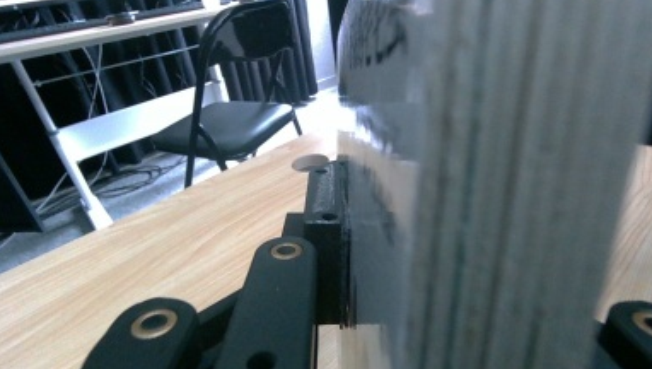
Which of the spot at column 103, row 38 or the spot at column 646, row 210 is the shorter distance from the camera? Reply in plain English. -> Depth-wise, of the spot at column 103, row 38 and the spot at column 646, row 210, the nearer is the spot at column 646, row 210.
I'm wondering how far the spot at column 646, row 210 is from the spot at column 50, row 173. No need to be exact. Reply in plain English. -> The direct distance between the spot at column 50, row 173 and the spot at column 646, row 210 works out to 2.0 m.
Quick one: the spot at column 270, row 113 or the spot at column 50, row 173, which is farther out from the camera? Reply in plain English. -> Of the spot at column 50, row 173 and the spot at column 270, row 113, the more remote from the camera is the spot at column 50, row 173.
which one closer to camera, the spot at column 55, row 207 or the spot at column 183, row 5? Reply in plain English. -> Comparing the spot at column 55, row 207 with the spot at column 183, row 5, the nearer to the camera is the spot at column 183, row 5.
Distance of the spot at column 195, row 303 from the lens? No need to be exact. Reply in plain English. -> The z-distance from the camera to the spot at column 195, row 303 is 0.3 m.
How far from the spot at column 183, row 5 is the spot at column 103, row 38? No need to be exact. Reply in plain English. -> The real-world distance between the spot at column 103, row 38 and the spot at column 183, row 5 is approximately 0.4 m.
